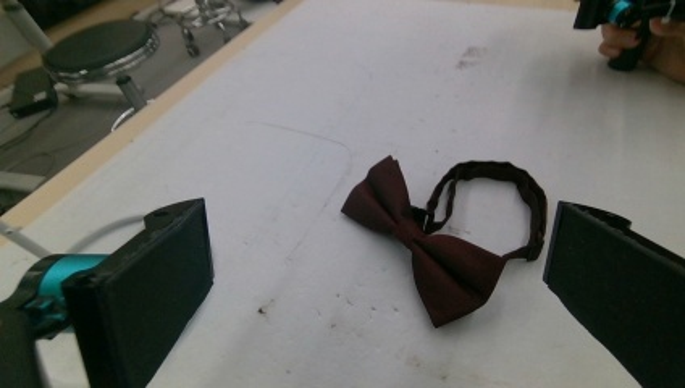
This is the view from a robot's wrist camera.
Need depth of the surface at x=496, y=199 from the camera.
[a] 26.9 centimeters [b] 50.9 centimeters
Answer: a
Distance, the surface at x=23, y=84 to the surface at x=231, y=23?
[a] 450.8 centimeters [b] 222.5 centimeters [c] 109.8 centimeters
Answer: c
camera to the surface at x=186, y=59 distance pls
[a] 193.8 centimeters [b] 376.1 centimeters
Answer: a
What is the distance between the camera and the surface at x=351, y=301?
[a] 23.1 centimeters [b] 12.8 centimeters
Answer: a
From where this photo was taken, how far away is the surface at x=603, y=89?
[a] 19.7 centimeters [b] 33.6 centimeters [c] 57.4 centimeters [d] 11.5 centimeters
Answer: b
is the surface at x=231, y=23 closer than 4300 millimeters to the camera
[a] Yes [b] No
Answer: a
